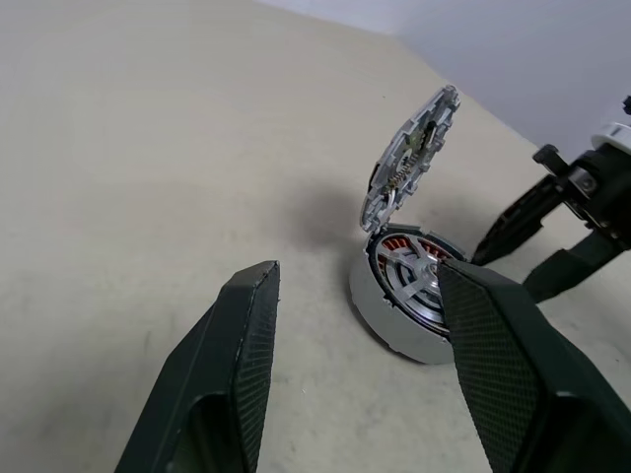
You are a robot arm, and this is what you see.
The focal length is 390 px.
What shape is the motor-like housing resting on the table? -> It is a short, round cylinder.
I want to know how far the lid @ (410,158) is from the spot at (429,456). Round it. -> 0.16 meters
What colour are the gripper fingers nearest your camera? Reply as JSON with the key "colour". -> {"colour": "black"}
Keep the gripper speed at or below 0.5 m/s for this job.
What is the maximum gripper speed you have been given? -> 0.5 m/s
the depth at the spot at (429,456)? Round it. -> 0.19 meters
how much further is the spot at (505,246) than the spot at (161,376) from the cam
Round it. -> 0.19 meters
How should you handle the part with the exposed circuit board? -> Hold it gently by its outer rim and avoid pressing on the electronics.
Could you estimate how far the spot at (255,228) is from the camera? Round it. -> 0.26 meters
